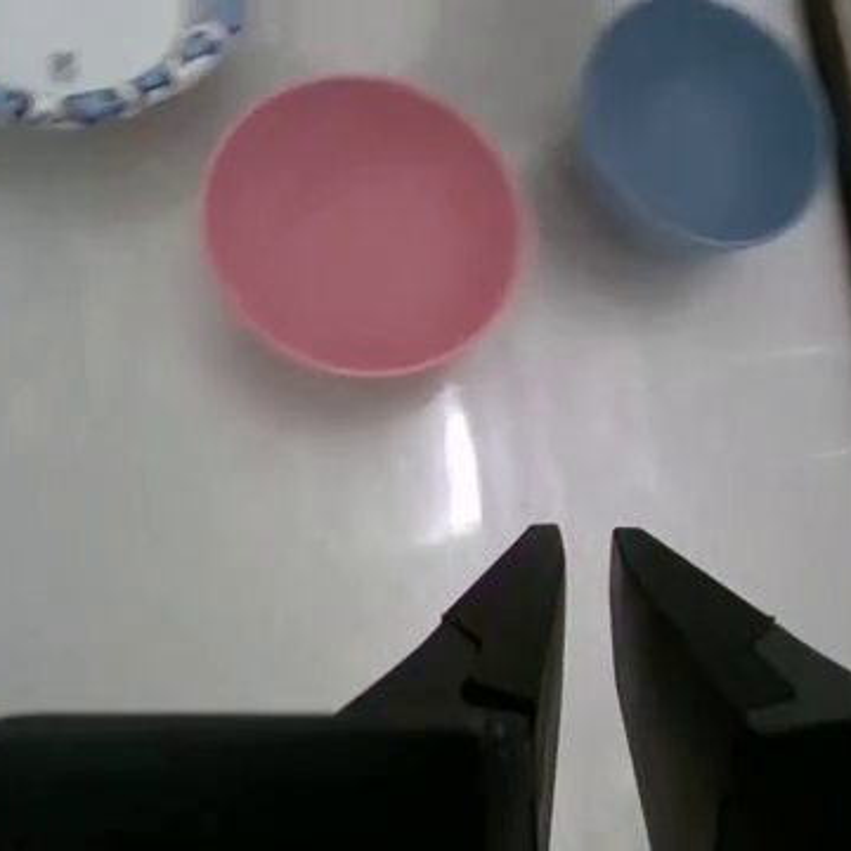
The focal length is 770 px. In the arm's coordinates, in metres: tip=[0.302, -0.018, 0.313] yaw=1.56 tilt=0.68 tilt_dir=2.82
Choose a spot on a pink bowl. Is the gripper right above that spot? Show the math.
Pink bowl: pixel (362, 202)
Spot straight below the gripper: (382, 627)
Offset right in the image ~ -0.025 m
Offset up in the image ~ 0.220 m
Image right, in the arm's axes = (cos(yaw), sin(yaw)) = (cos(1.56), sin(1.56)) = (0.011, 1.000)
Image up, in the arm's axes = (-sin(yaw), cos(yaw)) = (-1.000, 0.011)
Move = offset right * image right + offset up * image up = -0.025 * (0.011, 1.000) + 0.220 * (-1.000, 0.011) = (-0.220, -0.023) m
Goal = tip + move = (0.302, -0.018) + (-0.220, -0.023) = (0.082, -0.041) m
Distance to move = sqrt((-0.220)**2 + (-0.023)**2) = 0.221 m
Lined up (within 0.02 m)? 0.221 >= 0.02, so no
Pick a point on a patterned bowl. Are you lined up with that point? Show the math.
Patterned bowl: pixel (46, 62)
Spot straight below the gripper: (382, 627)
Offset right in the image ~ -0.188 m
Offset up in the image ~ 0.272 m
Image right, in the arm's axes = (cos(yaw), sin(yaw)) = (cos(1.56), sin(1.56)) = (0.011, 1.000)
Image up, in the arm's axes = (-sin(yaw), cos(yaw)) = (-1.000, 0.011)
Move = offset right * image right + offset up * image up = -0.188 * (0.011, 1.000) + 0.272 * (-1.000, 0.011) = (-0.274, -0.185) m
Goal = tip + move = (0.302, -0.018) + (-0.274, -0.185) = (0.028, -0.203) m
Distance to move = sqrt((-0.274)**2 + (-0.185)**2) = 0.331 m
Lined up (within 0.02 m)? 0.331 >= 0.02, so no
